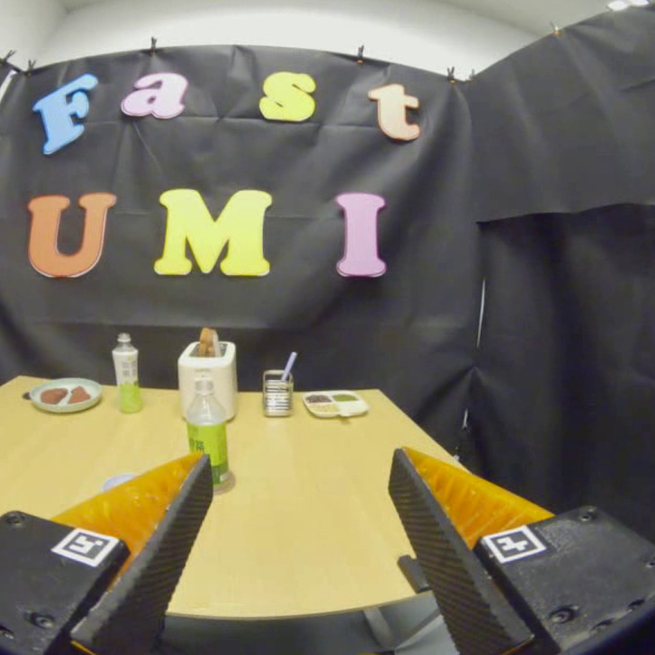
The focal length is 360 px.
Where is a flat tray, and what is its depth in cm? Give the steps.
Location: (335, 404)
Opposite edges: (304, 405), (367, 405)
Size in pixels = 367 - 304 = 63 px
Actual size ≈ 16.1 cm
Depth = focal length · actual size / size in pixels = 360 · 16.1 / 63 = 92.0 cm
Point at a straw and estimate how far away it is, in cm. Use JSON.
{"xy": [290, 364], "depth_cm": 92.2}
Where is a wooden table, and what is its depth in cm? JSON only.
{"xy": [304, 542], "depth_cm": 38.9}
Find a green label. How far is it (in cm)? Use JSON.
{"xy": [207, 433], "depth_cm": 51.5}
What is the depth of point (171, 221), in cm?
101.0
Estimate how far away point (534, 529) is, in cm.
6.3
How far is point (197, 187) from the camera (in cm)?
101.4
